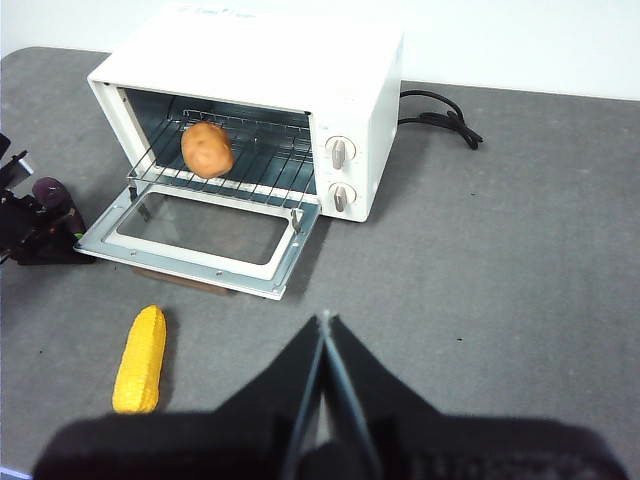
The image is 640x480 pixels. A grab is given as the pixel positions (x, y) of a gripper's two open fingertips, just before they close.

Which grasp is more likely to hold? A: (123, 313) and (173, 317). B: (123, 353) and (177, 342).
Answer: B

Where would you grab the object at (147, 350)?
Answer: [[112, 366], [181, 358]]

